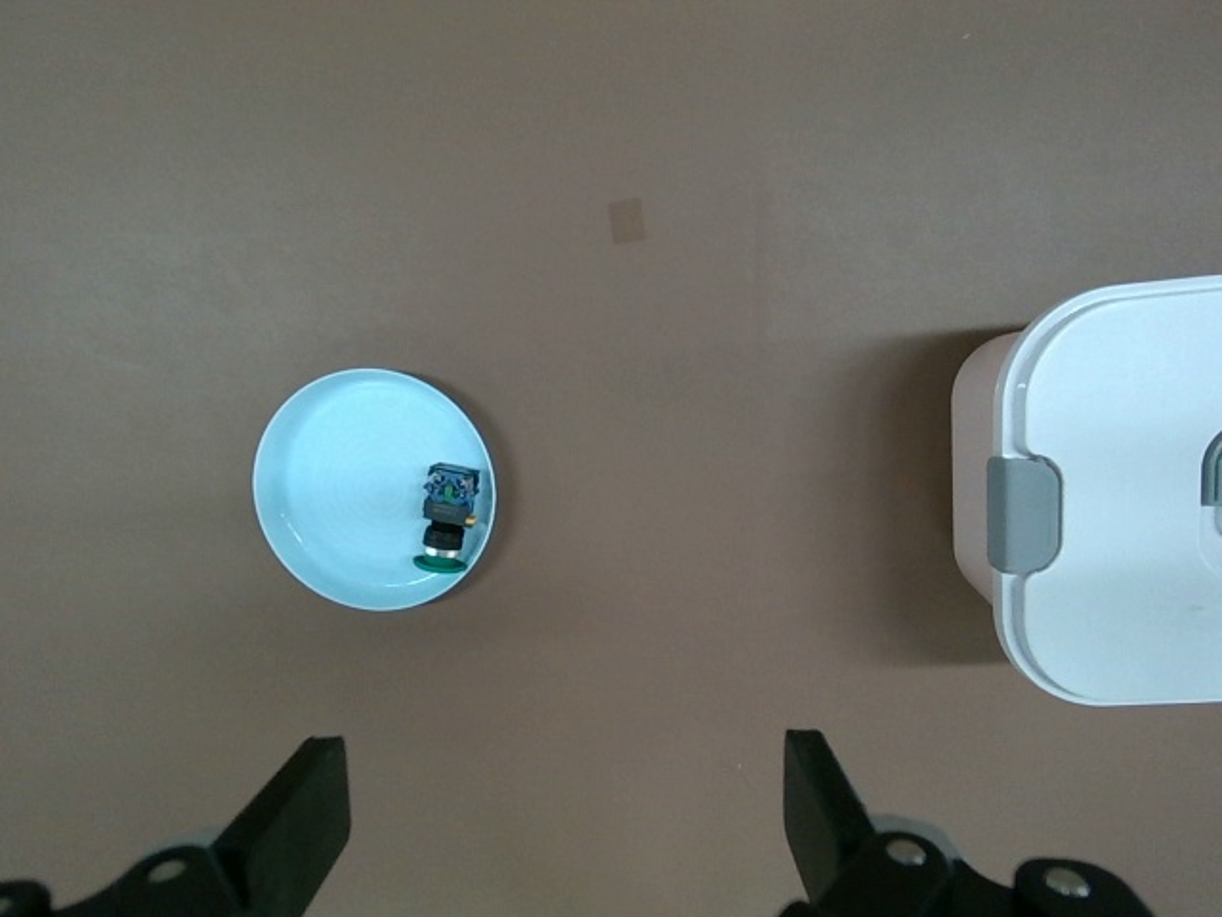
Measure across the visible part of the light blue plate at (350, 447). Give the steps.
Actual span: about 18.1 cm
Edges: (291, 572), (457, 406)
Apparent span = sqrt((457 - 291)^2 + (572 - 406)^2) = 235 px
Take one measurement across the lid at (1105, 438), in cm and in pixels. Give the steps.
Actual span: about 22.9 cm
Edges: (1105, 289), (1105, 703)
Apparent span = 703 - 289 = 414 px
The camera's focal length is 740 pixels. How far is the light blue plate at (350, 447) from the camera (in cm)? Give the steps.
Distance from the camera = focal length * actual span / apparent span = 740 * 18.1 / 235 = 57.0 cm
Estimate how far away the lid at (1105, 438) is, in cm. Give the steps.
Distance from the camera = focal length * actual span / apparent span = 740 * 22.9 / 414 = 40.9 cm
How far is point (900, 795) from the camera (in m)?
0.591
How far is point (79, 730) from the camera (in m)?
0.611
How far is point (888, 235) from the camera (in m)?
0.529
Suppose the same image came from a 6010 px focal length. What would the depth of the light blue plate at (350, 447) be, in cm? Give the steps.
Distance from the camera = focal length * actual span / apparent span = 6010 * 18.1 / 235 = 462.9 cm
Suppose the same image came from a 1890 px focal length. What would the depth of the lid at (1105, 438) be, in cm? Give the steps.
Distance from the camera = focal length * actual span / apparent span = 1890 * 22.9 / 414 = 104.5 cm
